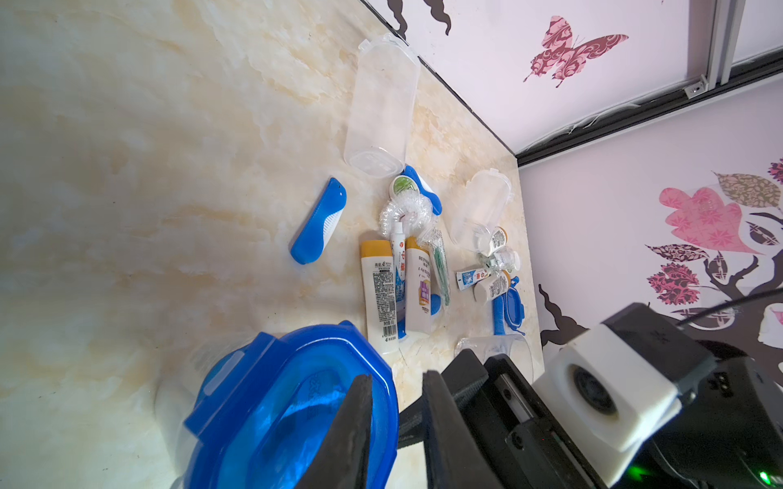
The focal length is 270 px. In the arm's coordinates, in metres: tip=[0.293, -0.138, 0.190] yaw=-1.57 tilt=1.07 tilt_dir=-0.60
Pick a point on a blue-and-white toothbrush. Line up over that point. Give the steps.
Blue-and-white toothbrush: pixel (318, 221)
Going straight down, the gripper lands at: (333, 378)
Gap right in the image ≈ 0.055 m (measured in the arm's xy plane; from this camera angle, the point appears left of the landing spot)
Gap up in the image ≈ 0.121 m
Image right, in the arm's axes = (cos(yaw), sin(yaw)) = (cos(-1.57), sin(-1.57)) = (0.001, -1.000)
Image up, in the arm's axes = (-sin(yaw), cos(yaw)) = (1.000, 0.001)
Move = gap right × image right + gap up × image up = 0.055 × (0.001, -1.000) + 0.121 × (1.000, 0.001) = (0.121, -0.055) m
Goal = tip + move = (0.293, -0.138) + (0.121, -0.055) = (0.414, -0.193) m
Length of the move = √(0.121² + (-0.055)²) = 0.133 m
Lined up to begin with (within 0.02 m)? 0.133 ≥ 0.02, so no
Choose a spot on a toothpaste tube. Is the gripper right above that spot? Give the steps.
Toothpaste tube: pixel (472, 278)
Going straight down, the gripper lands at: (333, 378)
Gap right in the image ≈ 0.365 m
Gap up in the image ≈ 0.110 m
Image right, in the arm's axes = (cos(yaw), sin(yaw)) = (cos(-1.57), sin(-1.57)) = (0.001, -1.000)
Image up, in the arm's axes = (-sin(yaw), cos(yaw)) = (1.000, 0.001)
Move = gap right × image right + gap up × image up = 0.365 × (0.001, -1.000) + 0.110 × (1.000, 0.001) = (0.110, -0.365) m
Goal = tip + move = (0.293, -0.138) + (0.110, -0.365) = (0.403, -0.503) m
Length of the move = √(0.110² + (-0.365)²) = 0.381 m
Lined up (within 0.02 m)? 0.381 ≥ 0.02, so no
